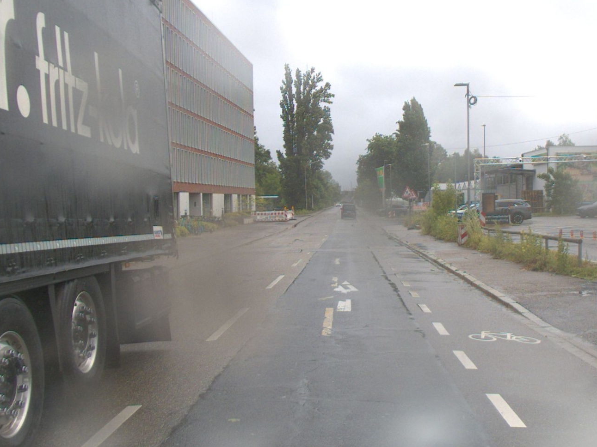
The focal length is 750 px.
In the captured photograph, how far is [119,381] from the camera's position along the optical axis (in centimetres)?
676

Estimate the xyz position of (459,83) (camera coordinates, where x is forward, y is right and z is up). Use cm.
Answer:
(3001, 660, 545)

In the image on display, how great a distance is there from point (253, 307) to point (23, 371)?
21.8ft

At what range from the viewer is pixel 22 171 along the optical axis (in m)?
4.52

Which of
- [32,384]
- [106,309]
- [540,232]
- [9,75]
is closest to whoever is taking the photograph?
[9,75]

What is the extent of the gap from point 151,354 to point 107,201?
7.68 ft

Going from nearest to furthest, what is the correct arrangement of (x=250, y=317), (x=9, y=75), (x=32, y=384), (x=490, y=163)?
(x=9, y=75), (x=32, y=384), (x=250, y=317), (x=490, y=163)

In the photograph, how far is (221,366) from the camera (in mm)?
7158

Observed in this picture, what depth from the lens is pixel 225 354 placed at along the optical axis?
294 inches

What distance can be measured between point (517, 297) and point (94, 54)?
8.86m

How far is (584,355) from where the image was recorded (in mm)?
7697

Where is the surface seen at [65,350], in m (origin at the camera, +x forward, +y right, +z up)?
(5.09, -1.53, -0.80)

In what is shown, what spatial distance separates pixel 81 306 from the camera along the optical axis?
18.3 feet

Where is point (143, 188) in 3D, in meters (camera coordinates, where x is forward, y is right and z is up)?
(6.79, -1.37, 0.30)

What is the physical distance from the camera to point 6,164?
431 centimetres

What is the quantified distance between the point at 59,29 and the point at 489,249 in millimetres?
20804

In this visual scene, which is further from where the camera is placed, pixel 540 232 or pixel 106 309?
pixel 540 232

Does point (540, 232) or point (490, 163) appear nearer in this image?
point (540, 232)

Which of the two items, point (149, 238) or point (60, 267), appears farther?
point (149, 238)

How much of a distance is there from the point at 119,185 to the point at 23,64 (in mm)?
1640

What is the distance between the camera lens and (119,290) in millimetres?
6662

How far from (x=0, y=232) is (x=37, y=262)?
812mm

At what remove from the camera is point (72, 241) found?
17.5ft
